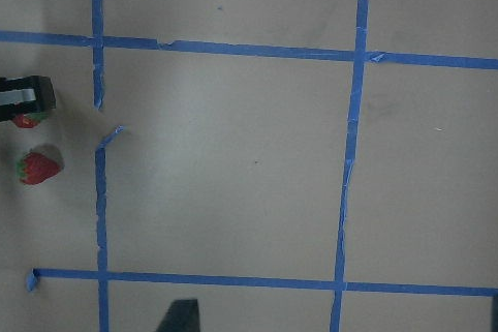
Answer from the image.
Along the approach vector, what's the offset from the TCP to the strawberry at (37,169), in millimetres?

277 mm from the fingertips.

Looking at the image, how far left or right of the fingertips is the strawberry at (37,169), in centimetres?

Approximately 26.1 cm left.

